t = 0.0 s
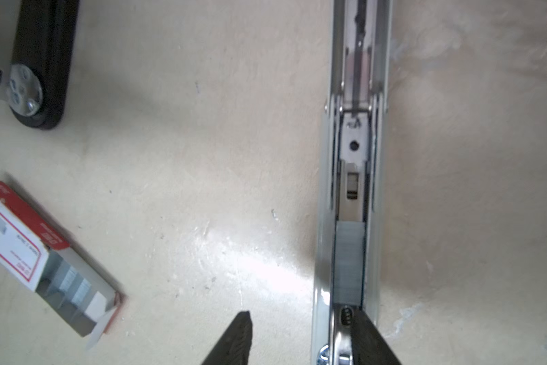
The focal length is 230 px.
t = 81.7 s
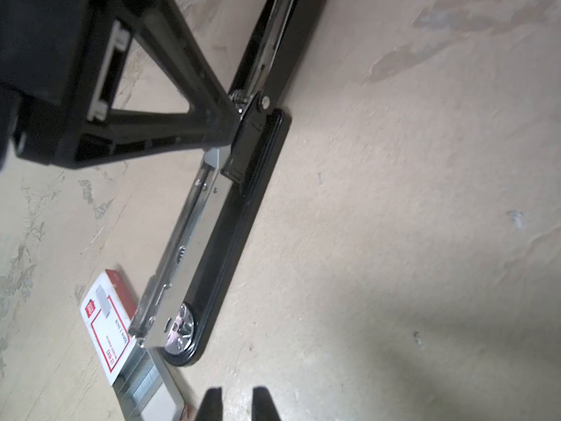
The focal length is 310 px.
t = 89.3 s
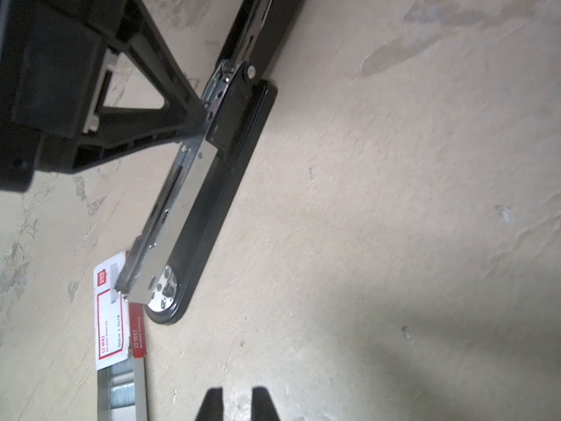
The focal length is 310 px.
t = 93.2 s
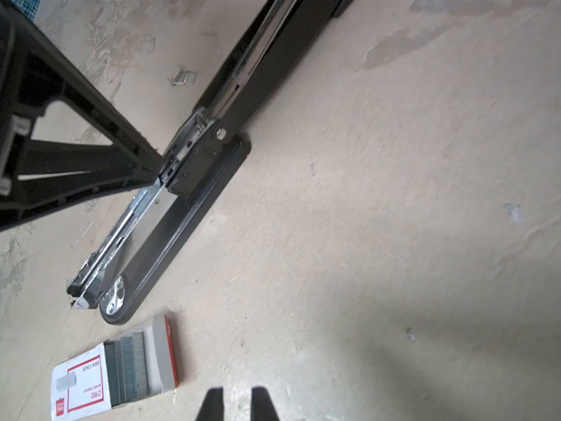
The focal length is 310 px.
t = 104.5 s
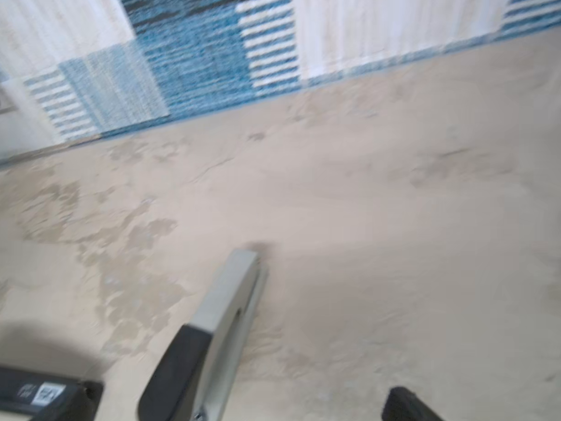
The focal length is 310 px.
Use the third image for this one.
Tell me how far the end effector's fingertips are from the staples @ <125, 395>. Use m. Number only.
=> 0.129
